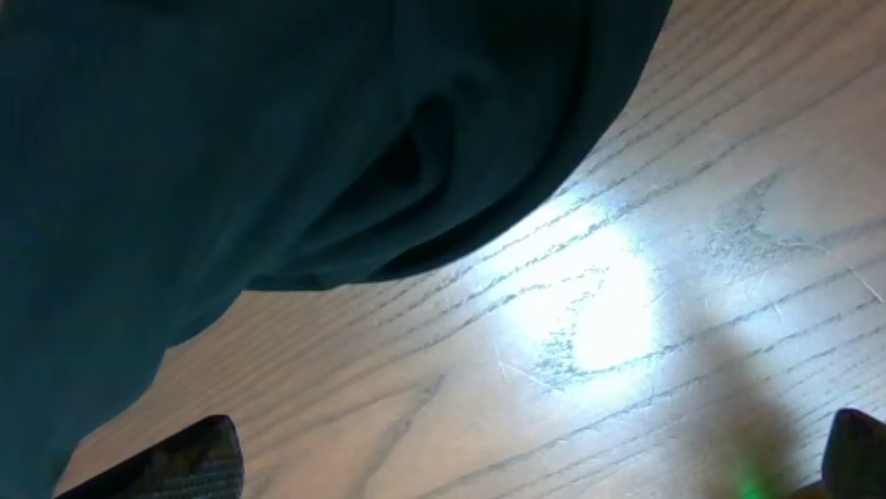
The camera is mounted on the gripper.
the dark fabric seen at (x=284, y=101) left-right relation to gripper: Left
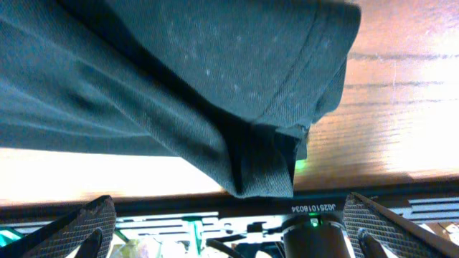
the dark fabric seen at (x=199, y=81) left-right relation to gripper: Left
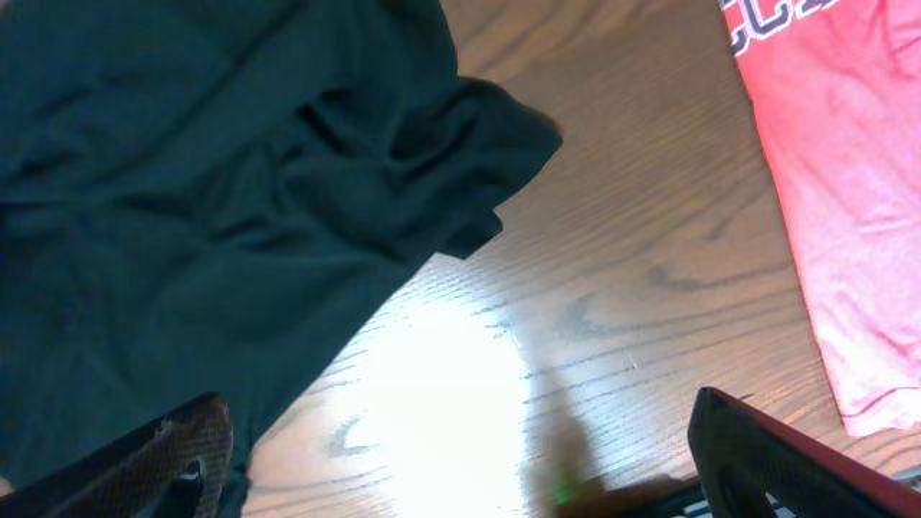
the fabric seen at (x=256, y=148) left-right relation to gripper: Left
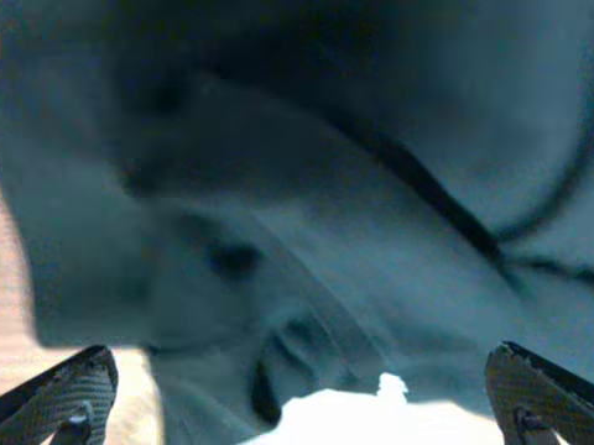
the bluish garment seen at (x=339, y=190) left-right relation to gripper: Right
